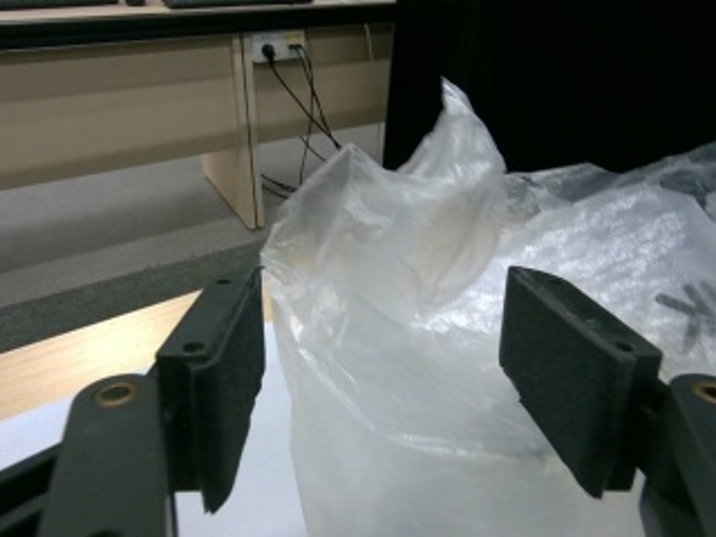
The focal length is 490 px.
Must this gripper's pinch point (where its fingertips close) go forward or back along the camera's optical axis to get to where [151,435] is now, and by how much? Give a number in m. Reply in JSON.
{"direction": "back", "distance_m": 0.054}

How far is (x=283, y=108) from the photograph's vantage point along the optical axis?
1.61 meters

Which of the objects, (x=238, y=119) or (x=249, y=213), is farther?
(x=249, y=213)

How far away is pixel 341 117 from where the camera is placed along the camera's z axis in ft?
5.68

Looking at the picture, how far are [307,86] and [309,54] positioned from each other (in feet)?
0.32

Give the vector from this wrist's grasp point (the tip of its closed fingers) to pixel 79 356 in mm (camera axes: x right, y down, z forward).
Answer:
(-238, 66, 281)

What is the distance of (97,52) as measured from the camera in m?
1.25

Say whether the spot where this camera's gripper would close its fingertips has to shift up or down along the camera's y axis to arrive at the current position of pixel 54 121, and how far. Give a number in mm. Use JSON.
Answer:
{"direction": "up", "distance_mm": 404}

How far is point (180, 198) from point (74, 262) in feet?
1.80

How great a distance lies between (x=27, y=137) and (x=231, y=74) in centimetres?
59.3

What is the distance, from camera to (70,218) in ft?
6.13

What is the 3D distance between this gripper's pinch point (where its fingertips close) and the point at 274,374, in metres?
0.27

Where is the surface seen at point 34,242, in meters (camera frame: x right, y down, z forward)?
(-1.173, -0.093, 1.717)

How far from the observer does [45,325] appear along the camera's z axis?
1381mm

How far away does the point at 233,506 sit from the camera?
28.1 centimetres

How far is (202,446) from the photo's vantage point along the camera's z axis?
74 millimetres

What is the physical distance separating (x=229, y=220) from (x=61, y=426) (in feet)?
5.41

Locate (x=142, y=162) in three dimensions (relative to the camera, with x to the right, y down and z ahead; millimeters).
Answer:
(-666, -328, 1475)

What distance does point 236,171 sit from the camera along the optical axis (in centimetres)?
182.0

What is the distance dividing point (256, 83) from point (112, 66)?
41.8 centimetres

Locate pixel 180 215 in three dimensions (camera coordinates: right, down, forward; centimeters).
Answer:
(-71.4, -21.1, 192.7)

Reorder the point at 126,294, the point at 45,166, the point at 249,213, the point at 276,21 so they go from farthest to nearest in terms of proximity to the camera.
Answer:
the point at 249,213 → the point at 126,294 → the point at 45,166 → the point at 276,21

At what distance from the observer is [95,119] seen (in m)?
1.33

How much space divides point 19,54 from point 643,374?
1.50 meters

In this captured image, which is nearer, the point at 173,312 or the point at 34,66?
the point at 173,312

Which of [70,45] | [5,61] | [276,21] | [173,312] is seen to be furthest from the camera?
[5,61]

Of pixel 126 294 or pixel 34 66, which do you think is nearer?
pixel 34 66
